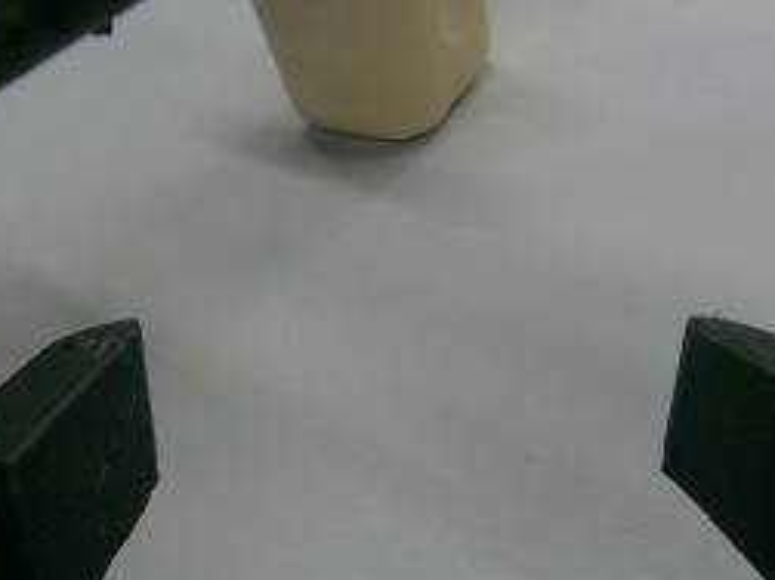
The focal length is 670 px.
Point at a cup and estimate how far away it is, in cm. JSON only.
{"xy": [375, 60], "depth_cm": 27.7}
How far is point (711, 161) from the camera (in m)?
0.267
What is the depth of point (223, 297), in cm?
29.0
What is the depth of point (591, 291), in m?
0.245
